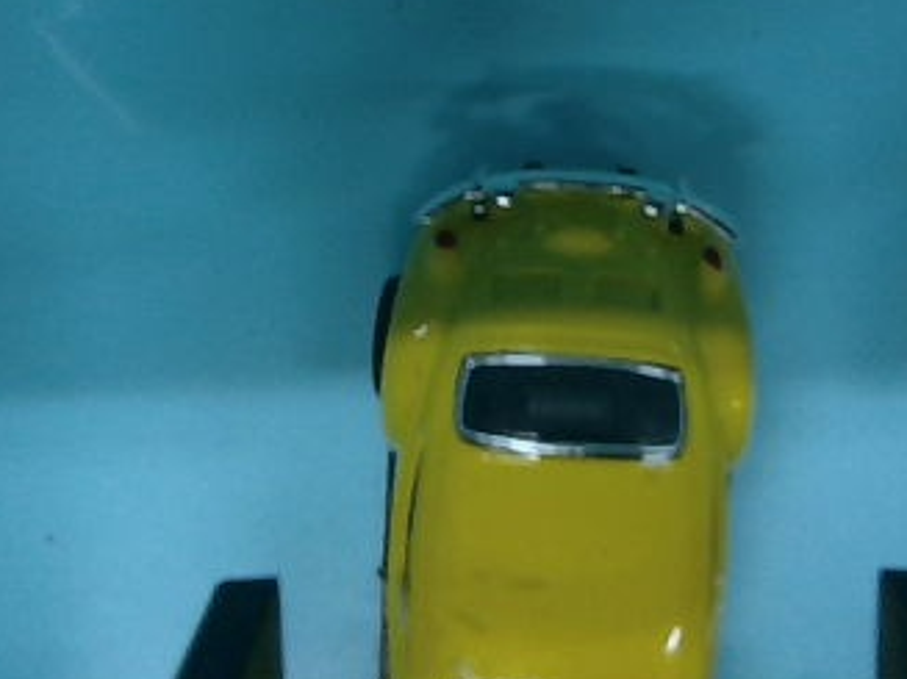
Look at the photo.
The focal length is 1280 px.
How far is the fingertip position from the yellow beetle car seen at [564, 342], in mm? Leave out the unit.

43

